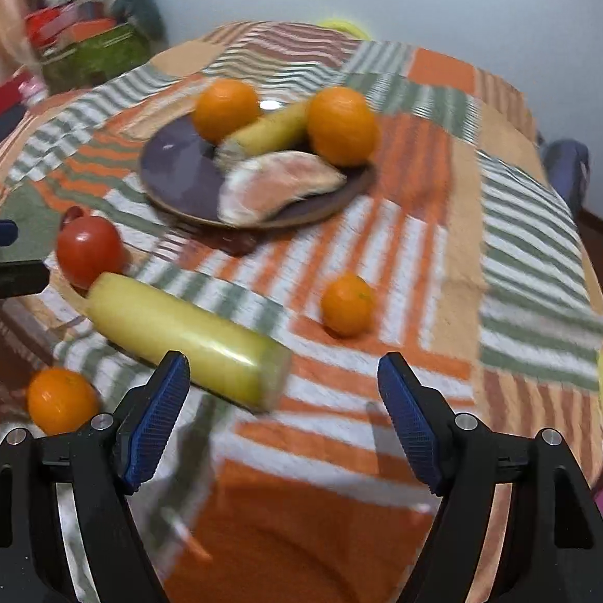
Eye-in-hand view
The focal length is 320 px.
[request] Which way should the gripper drift, right or left, to bump into the dark plate @ [177, 173]?
[reply] left
[request] If a cursor that belongs on the red tomato @ [90, 249] sat on the small mandarin @ [347, 304] instead, which way would it be off, left or right?
[reply] right
[request] Consider two statements: the red tomato @ [90, 249] is to the right of the small mandarin @ [347, 304], and the red tomato @ [90, 249] is to the left of the small mandarin @ [347, 304]. Which statement fails, the second claim or the first claim?
[reply] the first claim
